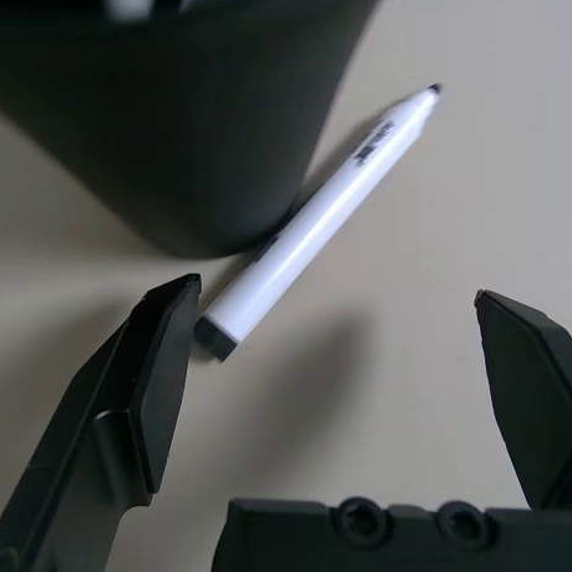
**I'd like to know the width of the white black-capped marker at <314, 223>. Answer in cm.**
1.4

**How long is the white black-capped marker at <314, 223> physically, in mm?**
122

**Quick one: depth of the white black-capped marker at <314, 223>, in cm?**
15.7

